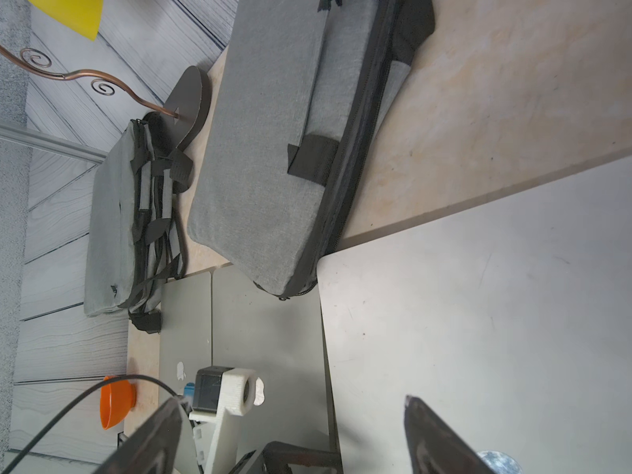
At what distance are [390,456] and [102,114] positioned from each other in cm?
81.4

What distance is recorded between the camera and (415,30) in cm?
22.5

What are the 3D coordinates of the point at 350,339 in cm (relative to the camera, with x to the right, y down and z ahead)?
(3.0, 8.7, 24.2)

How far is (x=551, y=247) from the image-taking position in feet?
0.551

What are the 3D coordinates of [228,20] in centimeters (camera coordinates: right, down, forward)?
(-15.1, -34.2, 45.2)

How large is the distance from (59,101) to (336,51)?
2.232 ft

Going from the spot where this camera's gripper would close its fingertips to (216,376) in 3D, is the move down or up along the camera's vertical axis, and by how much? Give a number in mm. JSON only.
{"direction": "down", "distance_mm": 50}

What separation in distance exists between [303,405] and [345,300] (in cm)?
11.3

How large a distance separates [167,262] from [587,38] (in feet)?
1.951

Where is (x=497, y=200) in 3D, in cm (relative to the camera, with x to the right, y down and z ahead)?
(11.9, -2.2, 18.8)

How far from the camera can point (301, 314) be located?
278 millimetres

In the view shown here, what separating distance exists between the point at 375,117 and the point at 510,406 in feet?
0.710

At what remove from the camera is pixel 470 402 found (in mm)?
183

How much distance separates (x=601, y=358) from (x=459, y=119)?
15.8 centimetres

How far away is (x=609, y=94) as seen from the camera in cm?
16.3

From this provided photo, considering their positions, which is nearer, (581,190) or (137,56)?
(581,190)

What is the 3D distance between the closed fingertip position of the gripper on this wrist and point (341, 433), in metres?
0.185

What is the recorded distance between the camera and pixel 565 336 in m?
0.159

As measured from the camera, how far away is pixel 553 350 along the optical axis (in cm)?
16.1

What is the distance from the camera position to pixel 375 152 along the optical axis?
250mm

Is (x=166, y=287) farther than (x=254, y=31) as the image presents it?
Yes

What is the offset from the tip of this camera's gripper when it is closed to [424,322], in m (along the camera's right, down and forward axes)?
(0.088, 0.007, 0.113)

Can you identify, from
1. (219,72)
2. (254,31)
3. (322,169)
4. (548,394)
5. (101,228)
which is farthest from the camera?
(101,228)

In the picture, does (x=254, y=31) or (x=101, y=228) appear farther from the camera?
(x=101, y=228)

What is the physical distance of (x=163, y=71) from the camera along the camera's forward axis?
1.717 feet

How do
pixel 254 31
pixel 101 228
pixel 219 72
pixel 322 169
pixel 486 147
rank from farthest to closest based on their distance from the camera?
pixel 101 228 > pixel 219 72 > pixel 254 31 > pixel 322 169 > pixel 486 147

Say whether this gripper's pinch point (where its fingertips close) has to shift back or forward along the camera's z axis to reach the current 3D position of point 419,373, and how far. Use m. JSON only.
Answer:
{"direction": "forward", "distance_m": 0.111}
